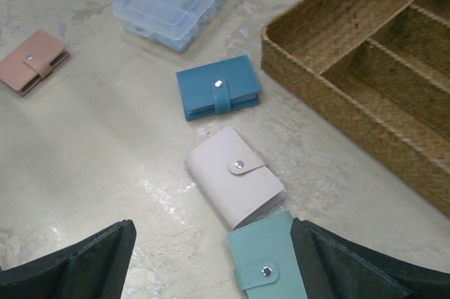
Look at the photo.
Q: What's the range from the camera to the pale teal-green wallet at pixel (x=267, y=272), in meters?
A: Approx. 0.290 m.
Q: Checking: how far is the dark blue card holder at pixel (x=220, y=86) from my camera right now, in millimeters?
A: Approx. 387 mm.
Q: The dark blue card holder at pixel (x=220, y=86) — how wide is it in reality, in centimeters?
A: Approx. 10.6 cm.
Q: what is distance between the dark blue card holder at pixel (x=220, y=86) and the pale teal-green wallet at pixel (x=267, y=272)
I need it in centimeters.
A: Approx. 23.9 cm.
